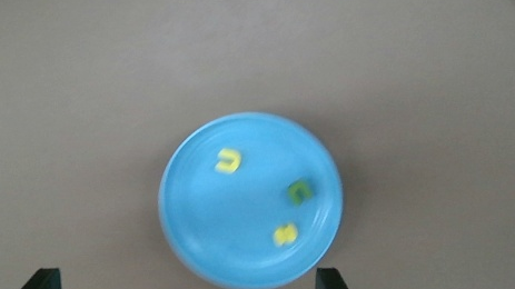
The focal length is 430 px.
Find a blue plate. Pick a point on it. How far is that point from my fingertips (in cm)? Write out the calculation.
Where the fingertips would meet: at (189, 277), depth ≈ 16.4 cm
Blue plate: at (251, 187), depth ≈ 48.8 cm
Forward = object depth - fingertip depth = 48.8 - 16.4 = 32.4 cm
Right of the fingertips ≈ 5.0 cm
Down from the fingertips ≈ 2.0 cm
Distance = √(forward² + right² + down²) = √(32.4² + 5.0² + 2.0²) = 32.8 cm
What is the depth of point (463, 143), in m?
0.474
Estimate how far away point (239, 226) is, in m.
0.492
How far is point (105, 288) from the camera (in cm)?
51.6
